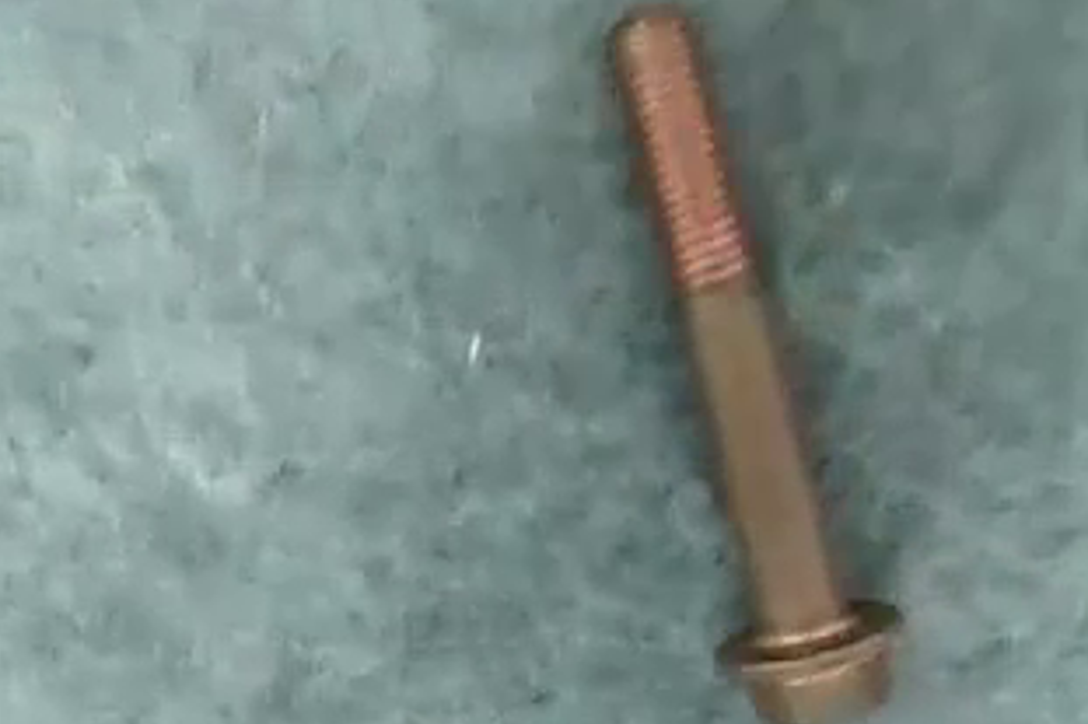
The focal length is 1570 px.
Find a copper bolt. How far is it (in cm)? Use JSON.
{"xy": [813, 648], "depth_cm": 16.5}
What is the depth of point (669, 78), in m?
0.16
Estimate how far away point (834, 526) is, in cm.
17.7
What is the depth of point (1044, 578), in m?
0.18
